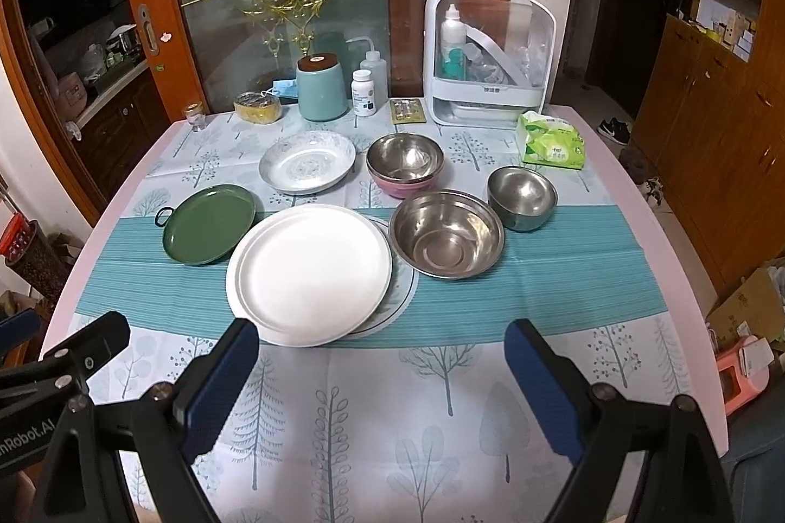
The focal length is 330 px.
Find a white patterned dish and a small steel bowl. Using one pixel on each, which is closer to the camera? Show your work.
White patterned dish: pixel (303, 165), depth ≈ 58.9 cm
Small steel bowl: pixel (523, 196), depth ≈ 47.6 cm
Depths: 47.6 < 58.9
Closer to the camera: small steel bowl
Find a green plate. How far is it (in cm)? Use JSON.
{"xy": [210, 223], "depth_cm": 50.3}
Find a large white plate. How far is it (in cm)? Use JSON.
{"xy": [309, 272], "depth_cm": 44.2}
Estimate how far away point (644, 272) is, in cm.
40.4
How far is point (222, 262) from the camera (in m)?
0.455
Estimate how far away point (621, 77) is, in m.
2.199
